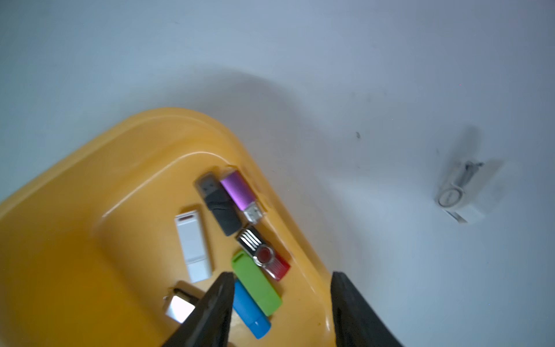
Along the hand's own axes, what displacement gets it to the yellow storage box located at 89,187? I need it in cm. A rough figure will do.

Move 14 centimeters left, 1 centimeter up and 6 centimeters forward.

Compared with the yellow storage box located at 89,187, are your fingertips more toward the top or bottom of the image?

The fingertips are nearer the bottom of the image than the yellow storage box located at 89,187.

